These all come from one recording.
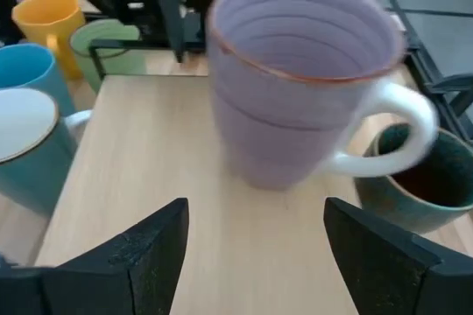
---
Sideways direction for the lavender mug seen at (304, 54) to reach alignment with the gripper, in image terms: left.
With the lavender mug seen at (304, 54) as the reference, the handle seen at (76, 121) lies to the left in the picture.
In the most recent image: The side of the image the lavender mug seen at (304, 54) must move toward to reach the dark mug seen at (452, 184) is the right.
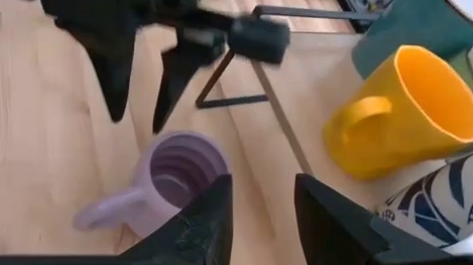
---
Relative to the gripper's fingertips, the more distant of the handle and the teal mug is the teal mug.
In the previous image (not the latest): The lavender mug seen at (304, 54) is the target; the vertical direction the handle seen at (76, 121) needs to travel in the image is up.
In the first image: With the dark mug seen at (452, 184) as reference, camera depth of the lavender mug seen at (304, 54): closer.
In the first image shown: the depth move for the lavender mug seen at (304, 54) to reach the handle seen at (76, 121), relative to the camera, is farther
